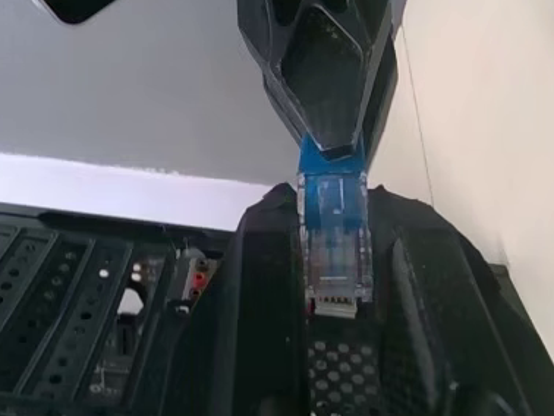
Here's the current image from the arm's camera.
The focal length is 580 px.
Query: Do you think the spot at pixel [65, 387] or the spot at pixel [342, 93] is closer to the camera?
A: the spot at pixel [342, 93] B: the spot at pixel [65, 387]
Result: A
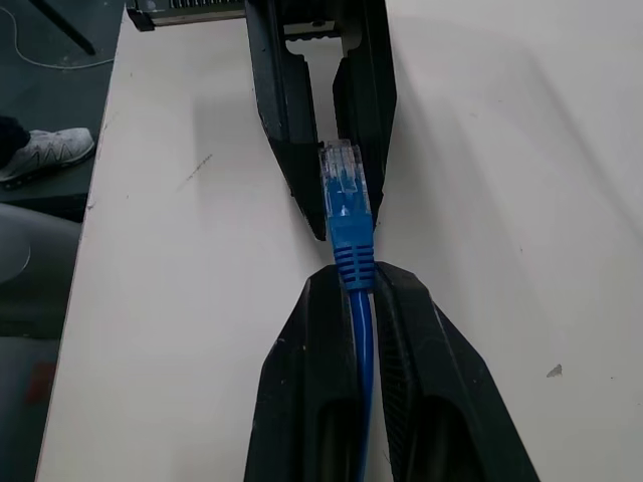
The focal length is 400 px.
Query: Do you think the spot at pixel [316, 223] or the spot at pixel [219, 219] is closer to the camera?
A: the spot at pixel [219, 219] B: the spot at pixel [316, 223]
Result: B
